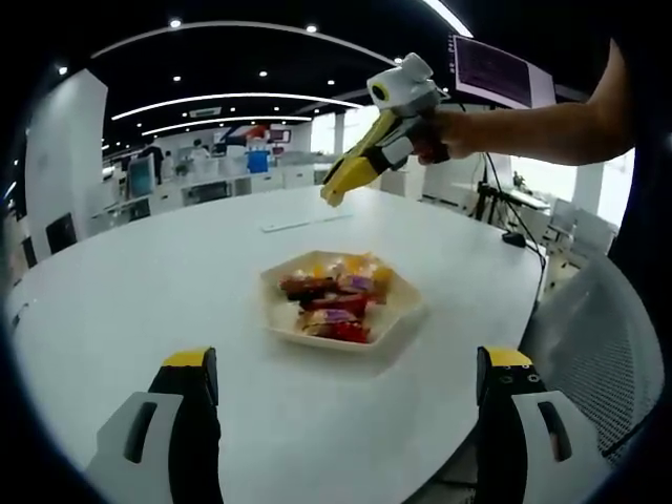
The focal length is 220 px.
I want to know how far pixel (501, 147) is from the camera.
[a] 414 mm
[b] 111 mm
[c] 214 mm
[c] 214 mm

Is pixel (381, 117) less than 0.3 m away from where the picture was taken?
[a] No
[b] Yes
[b] Yes

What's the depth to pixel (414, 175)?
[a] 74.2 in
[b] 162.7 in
[b] 162.7 in

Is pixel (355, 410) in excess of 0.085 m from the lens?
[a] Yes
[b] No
[a] Yes

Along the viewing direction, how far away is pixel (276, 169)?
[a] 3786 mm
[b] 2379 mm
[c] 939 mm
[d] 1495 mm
[b] 2379 mm

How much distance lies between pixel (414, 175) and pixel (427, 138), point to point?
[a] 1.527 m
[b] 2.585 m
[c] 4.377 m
[c] 4.377 m

